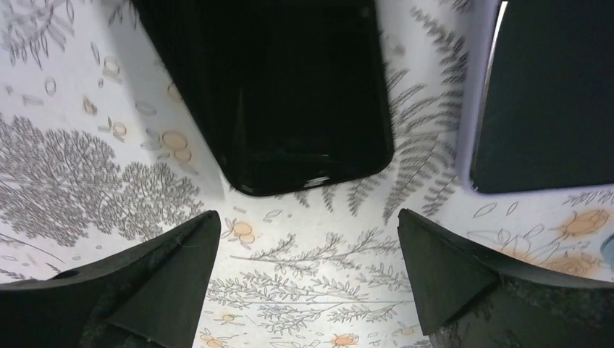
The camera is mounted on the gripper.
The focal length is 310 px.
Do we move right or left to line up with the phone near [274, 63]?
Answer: Left.
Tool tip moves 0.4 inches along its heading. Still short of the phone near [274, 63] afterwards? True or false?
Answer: True.
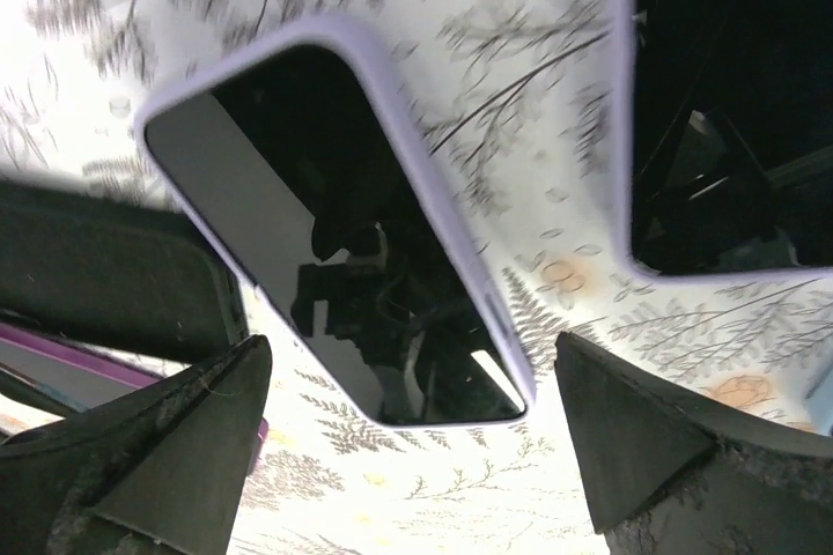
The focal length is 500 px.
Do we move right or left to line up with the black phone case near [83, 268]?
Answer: Left.
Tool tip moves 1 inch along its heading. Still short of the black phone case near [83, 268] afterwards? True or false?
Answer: True.
